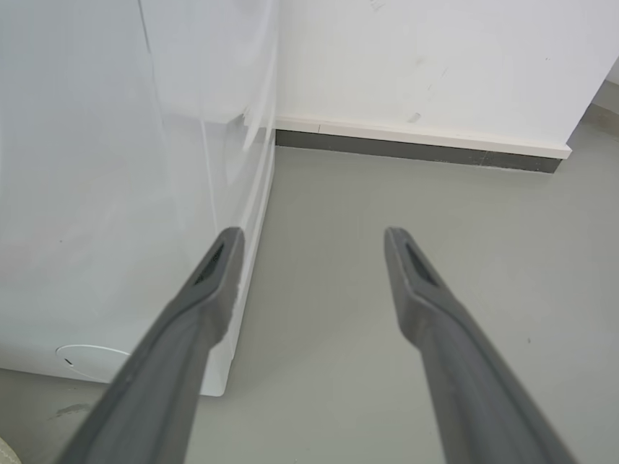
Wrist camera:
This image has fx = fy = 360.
Q: how far between the dark baseboard at pixel (417, 151) and the washing machine at pixel (63, 177)
In centimeters, please.
A: 78.3
Q: Which is closer to the camera if you compare the dark baseboard at pixel (417, 151) and the washing machine at pixel (63, 177)?
A: washing machine
Q: How much is the distance from the surface at (79, 45) to the surface at (228, 265)? In centimeters, please.
A: 11.8
Q: Check whether the distance from the camera to the surface at (228, 265) is below 15 cm.
A: yep
Q: How much further from the lens than the surface at (64, 309) is the surface at (381, 115)? In centimeters, please.
A: 49.6
Q: What is the depth separation between the surface at (79, 45) and the surface at (84, 281), the farther of the two? In centimeters, please.
A: 12.5
Q: Find the depth of the surface at (305, 462). In centimeters, please.
A: 41.3
Q: What's the distance to the surface at (476, 63) from the camera position? In centimeters, please.
A: 69.6
